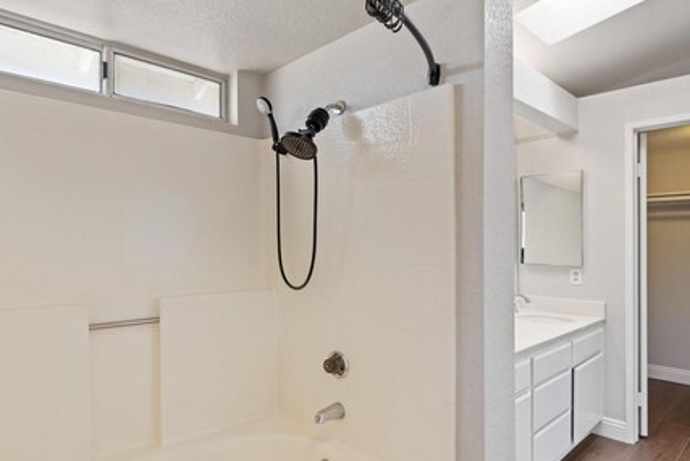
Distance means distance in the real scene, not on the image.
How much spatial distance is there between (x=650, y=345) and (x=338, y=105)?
14.9 feet

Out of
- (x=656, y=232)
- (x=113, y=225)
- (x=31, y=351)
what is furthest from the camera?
(x=656, y=232)

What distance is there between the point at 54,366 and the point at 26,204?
576mm

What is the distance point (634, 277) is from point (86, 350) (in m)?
3.36

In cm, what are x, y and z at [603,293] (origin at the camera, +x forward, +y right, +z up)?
(327, 180, -45)

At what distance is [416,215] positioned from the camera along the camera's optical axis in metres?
1.57

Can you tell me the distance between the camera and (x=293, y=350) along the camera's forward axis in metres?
2.04

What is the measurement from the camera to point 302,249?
6.55ft

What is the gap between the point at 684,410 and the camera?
12.5ft

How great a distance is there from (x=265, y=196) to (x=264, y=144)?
0.26m

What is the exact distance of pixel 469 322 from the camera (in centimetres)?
147

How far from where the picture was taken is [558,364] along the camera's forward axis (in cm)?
257

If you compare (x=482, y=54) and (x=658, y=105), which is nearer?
(x=482, y=54)

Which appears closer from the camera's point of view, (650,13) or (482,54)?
(482,54)

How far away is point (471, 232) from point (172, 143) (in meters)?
1.26

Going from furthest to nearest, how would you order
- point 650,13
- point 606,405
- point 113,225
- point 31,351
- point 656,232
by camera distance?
1. point 656,232
2. point 606,405
3. point 650,13
4. point 113,225
5. point 31,351

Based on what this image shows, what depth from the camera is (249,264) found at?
210 centimetres

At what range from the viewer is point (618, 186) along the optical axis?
3.23 m

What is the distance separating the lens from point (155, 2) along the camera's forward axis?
62.7 inches

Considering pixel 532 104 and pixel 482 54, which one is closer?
pixel 482 54

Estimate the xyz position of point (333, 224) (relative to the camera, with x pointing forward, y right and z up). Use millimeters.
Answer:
(1854, -59, 27)

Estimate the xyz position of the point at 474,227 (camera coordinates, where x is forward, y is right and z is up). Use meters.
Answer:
(1.46, 0.41, 0.01)

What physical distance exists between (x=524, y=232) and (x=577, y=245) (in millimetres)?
365
